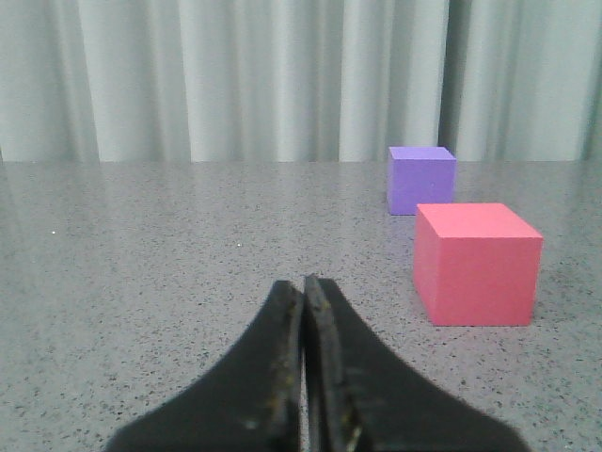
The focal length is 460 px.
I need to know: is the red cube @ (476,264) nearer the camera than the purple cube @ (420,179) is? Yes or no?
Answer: yes
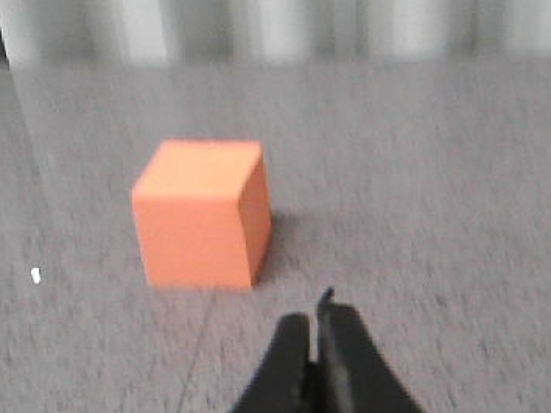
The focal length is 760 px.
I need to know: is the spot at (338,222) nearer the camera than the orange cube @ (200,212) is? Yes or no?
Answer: no
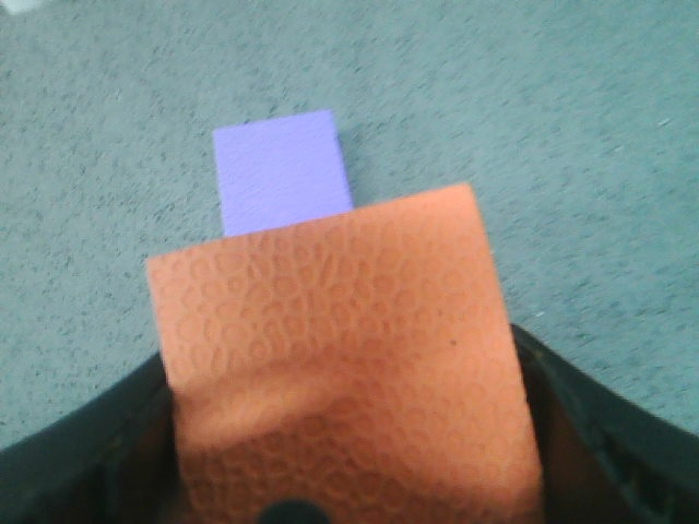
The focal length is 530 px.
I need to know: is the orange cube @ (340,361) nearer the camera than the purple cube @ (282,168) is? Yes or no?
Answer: yes
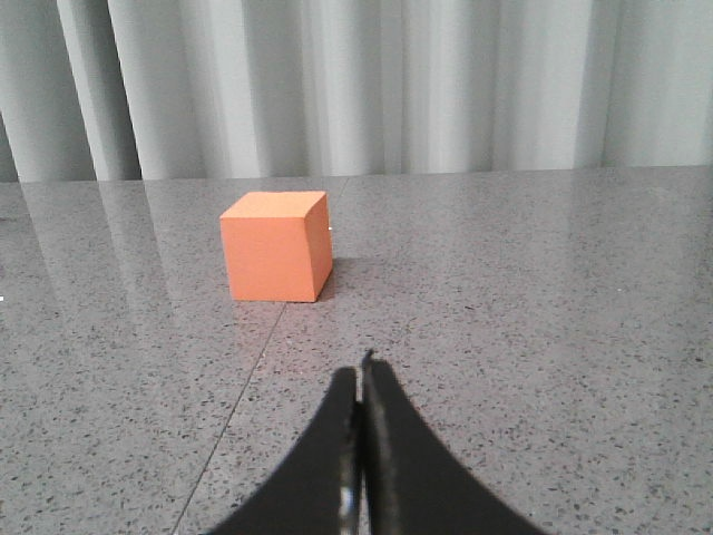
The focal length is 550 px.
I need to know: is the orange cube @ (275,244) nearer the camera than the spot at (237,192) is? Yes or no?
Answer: yes
